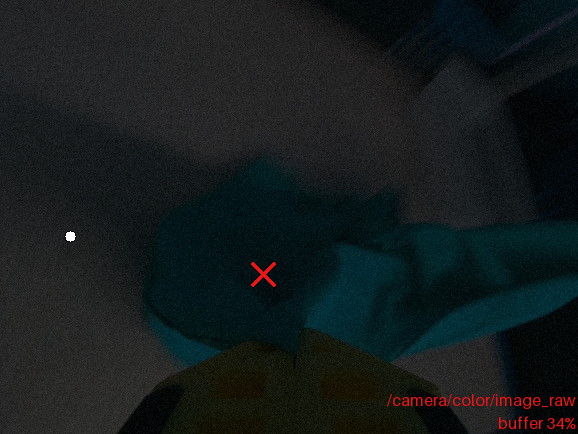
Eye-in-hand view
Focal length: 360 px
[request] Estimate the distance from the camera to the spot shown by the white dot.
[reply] Looks like 29.3 centimeters.
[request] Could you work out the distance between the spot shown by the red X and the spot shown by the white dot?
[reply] The distance is about 18.2 centimeters.
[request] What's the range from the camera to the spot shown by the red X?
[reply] 38.2 centimeters.
